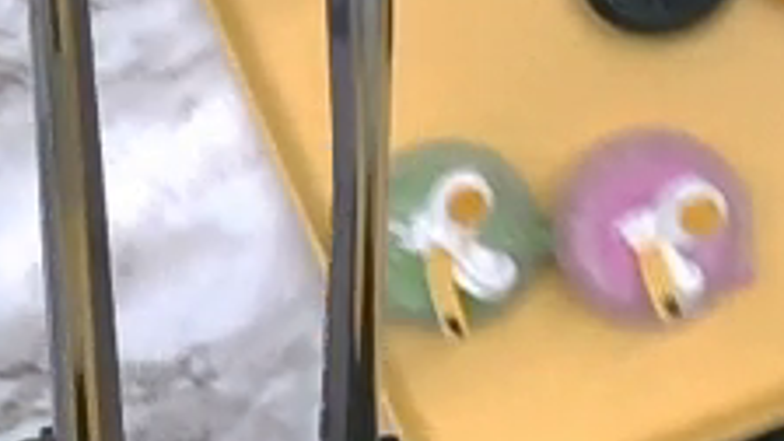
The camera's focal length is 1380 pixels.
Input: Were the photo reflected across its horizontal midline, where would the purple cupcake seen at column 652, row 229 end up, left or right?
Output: right
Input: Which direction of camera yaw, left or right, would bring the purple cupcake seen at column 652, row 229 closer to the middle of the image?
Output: right
